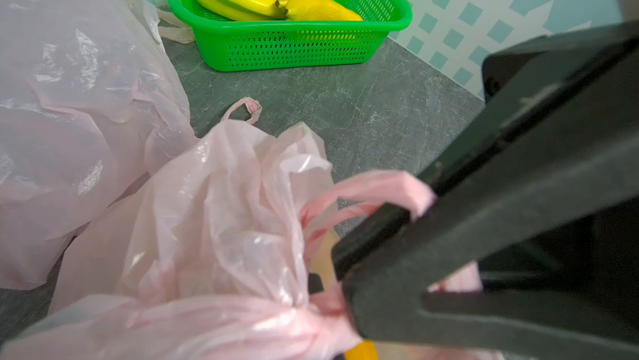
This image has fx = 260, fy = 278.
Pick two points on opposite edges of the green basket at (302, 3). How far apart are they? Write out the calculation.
Actual span ≈ 37.9 cm
Edges: (169, 3), (408, 3)
Apparent span = 408 - 169 = 239 px
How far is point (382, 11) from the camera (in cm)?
48.3
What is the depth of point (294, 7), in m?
0.365
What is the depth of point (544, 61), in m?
0.063
